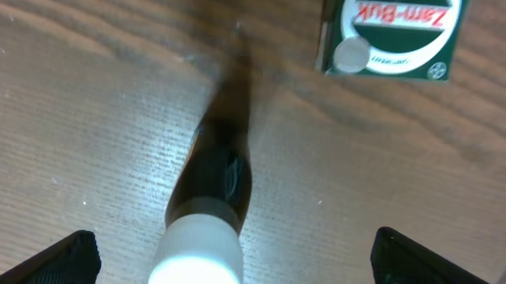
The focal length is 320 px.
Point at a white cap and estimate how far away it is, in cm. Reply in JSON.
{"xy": [195, 280], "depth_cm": 9.5}
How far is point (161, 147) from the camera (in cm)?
20.3
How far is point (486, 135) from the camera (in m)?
0.196
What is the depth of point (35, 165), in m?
0.209
